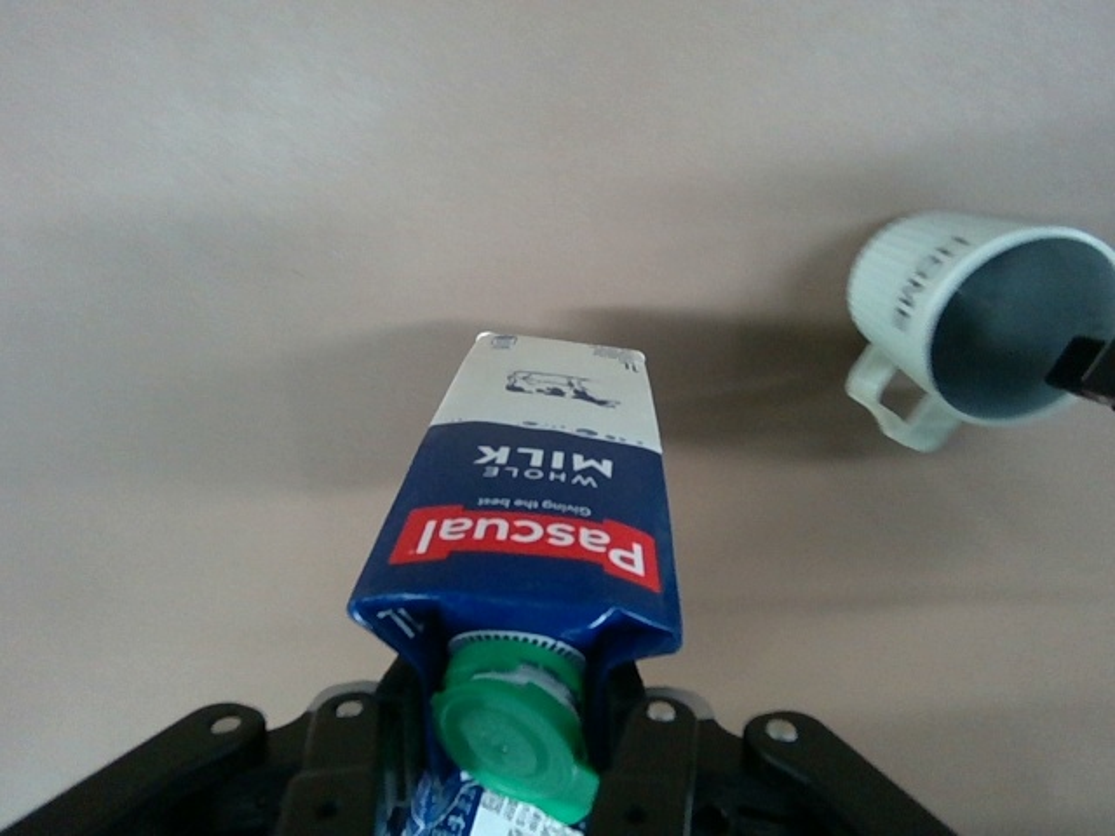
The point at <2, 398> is 0.000 metres above the work surface.
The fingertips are 0.243 metres off the work surface.
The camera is 0.369 metres above the work surface.
